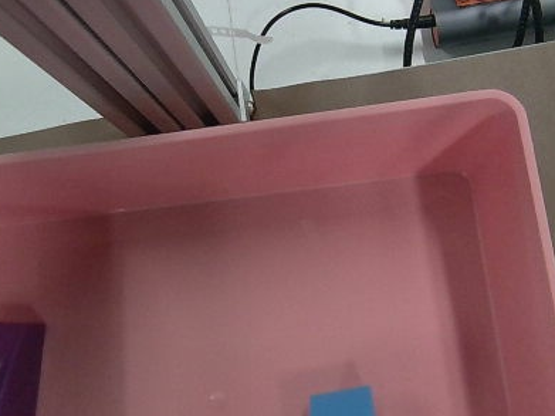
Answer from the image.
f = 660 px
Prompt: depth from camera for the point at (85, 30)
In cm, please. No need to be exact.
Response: 24 cm.

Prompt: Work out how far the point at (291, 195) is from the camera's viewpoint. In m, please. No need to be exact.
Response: 0.38 m.

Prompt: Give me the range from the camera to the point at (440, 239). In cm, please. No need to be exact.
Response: Somewhere near 36 cm.

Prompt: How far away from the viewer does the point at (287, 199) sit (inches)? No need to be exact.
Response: Roughly 15 in.

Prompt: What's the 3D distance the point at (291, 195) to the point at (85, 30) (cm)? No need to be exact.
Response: 17 cm or so.

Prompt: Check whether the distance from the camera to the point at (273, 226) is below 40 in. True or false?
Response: true

